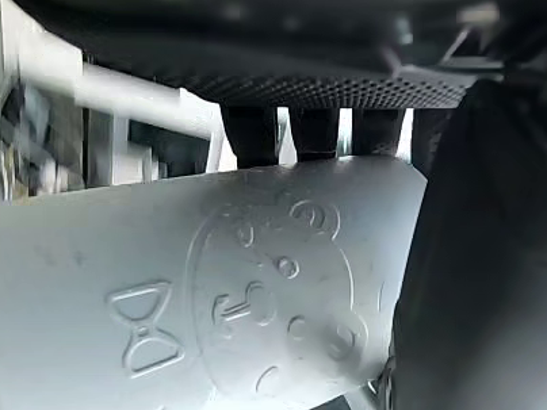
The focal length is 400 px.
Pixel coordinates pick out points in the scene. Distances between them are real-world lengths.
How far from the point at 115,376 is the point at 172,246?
0.027m

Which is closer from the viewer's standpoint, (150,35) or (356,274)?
(150,35)

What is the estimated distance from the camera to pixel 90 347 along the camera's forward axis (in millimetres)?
85

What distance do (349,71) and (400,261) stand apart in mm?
52

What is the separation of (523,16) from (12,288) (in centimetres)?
9.6

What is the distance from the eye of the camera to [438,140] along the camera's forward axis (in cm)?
10.3

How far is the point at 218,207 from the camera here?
0.310 feet

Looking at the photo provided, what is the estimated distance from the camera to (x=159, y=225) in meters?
0.092

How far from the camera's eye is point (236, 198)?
0.097m

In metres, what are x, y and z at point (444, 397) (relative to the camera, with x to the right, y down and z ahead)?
(0.029, 0.032, 0.063)

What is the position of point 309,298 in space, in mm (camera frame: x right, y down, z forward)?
(8, 21, 92)

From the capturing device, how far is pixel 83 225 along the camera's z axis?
3.65 inches

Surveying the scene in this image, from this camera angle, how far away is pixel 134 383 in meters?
0.085

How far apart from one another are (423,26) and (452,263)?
33 millimetres

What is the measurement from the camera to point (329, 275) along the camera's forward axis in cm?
9.3

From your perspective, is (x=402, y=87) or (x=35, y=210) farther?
(x=35, y=210)

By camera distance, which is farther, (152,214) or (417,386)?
(152,214)

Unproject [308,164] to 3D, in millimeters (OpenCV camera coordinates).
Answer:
(9, -11, 106)

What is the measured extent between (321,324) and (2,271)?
0.064 meters

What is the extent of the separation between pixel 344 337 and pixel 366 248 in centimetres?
2.2

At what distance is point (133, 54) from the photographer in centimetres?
6.5
